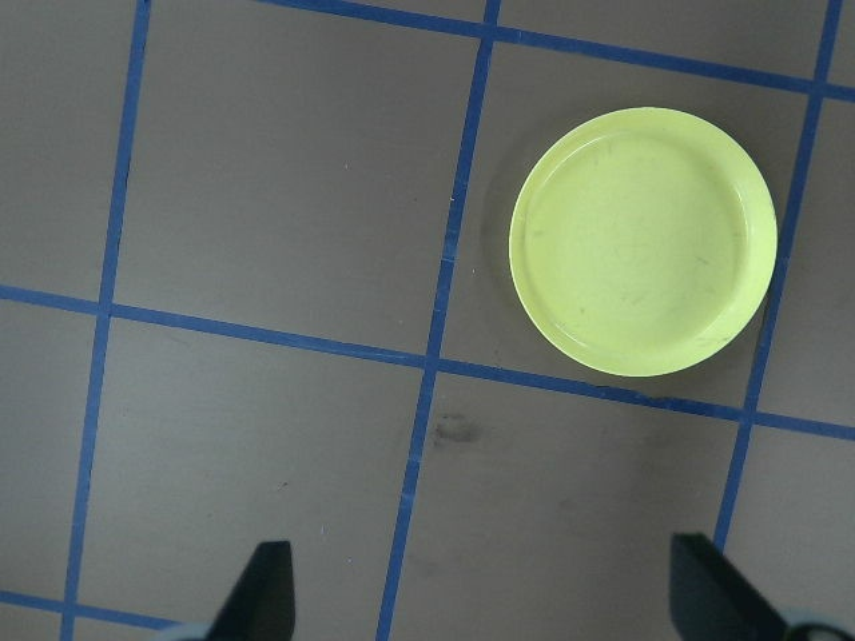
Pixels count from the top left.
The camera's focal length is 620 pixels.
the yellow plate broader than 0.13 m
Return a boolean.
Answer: true
